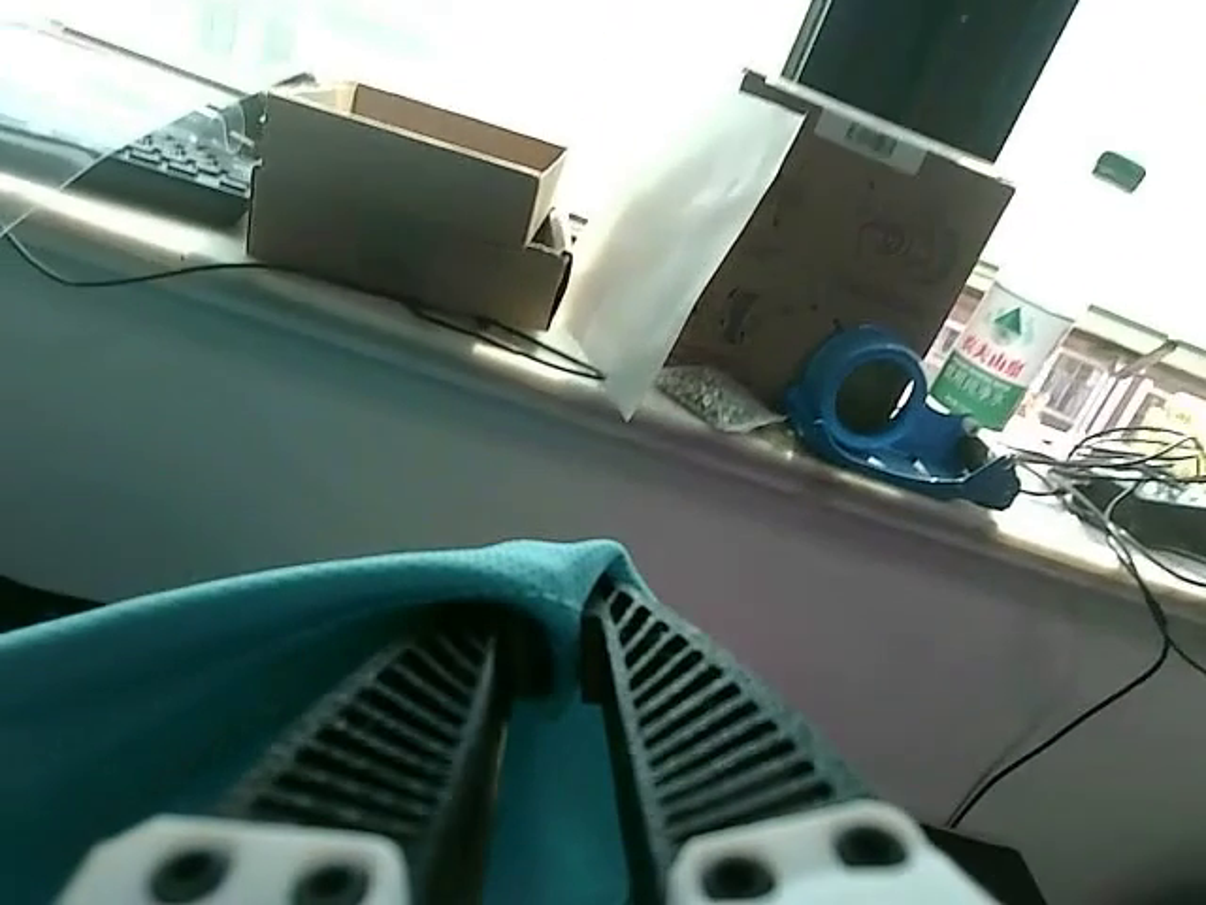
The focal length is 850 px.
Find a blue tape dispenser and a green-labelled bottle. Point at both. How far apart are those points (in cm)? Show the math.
Blue tape dispenser: pixel (896, 408), depth ~ 60.8 cm
Green-labelled bottle: pixel (1001, 361), depth ~ 60.0 cm
Gap across the image ~ 7.8 cm
Depth gap = 60.8 - 60.0 = 0.8 cm
Total distance = sqrt(gap across the image**2 + depth gap**2) = sqrt(7.8**2 + 0.8**2) = 7.8 cm
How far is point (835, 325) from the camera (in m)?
0.589
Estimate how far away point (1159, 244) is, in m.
0.832
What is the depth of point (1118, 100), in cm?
77.5
